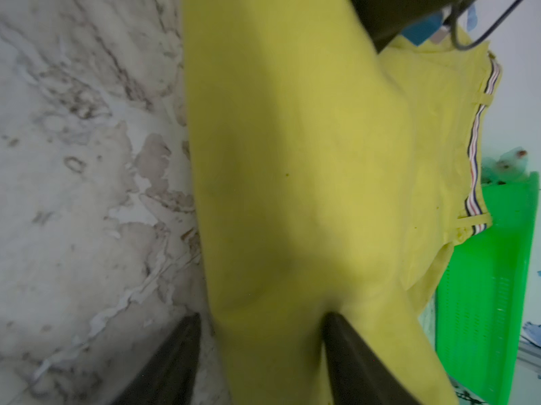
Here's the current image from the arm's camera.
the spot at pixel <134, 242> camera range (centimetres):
7.9
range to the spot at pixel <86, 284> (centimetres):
7.0
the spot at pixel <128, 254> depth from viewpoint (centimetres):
7.8
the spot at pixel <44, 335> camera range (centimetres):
6.4
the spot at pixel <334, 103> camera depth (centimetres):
7.9
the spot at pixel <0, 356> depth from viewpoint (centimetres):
5.8
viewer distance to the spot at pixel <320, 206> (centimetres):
8.2
